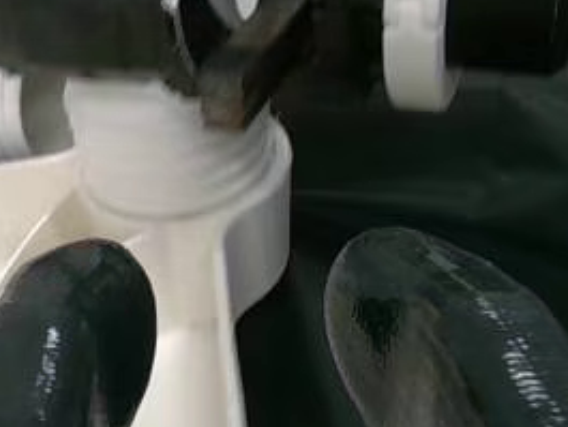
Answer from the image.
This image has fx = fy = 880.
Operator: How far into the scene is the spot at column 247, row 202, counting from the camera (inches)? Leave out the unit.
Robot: 8.0
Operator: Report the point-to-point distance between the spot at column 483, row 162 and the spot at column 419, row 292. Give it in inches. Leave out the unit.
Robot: 7.4
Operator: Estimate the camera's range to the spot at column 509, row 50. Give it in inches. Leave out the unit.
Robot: 6.4
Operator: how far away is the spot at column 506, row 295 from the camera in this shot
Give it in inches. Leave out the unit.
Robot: 3.1
